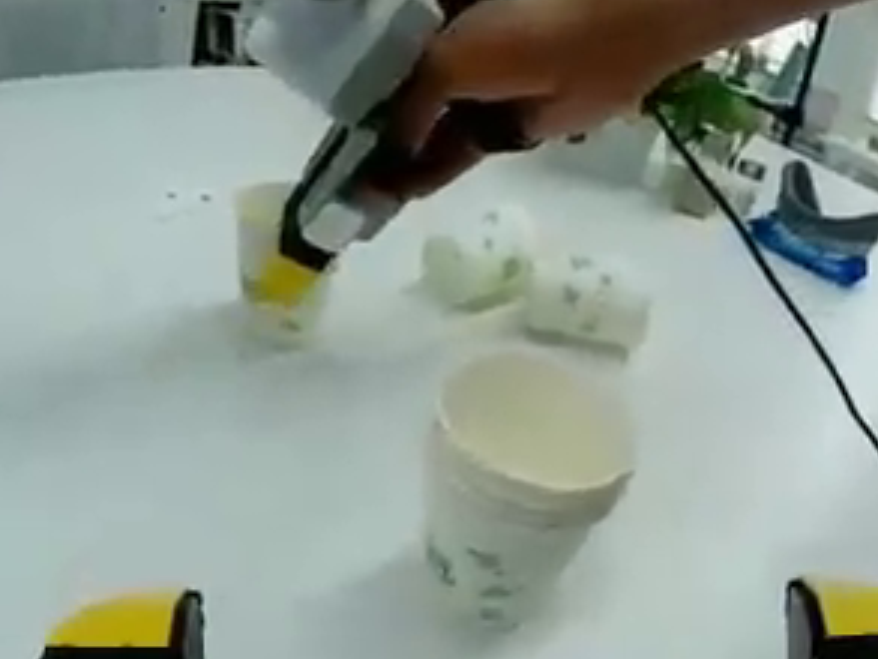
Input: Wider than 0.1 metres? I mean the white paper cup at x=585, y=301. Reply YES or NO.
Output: NO
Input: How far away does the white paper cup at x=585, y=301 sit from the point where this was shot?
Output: Approx. 17.4 inches
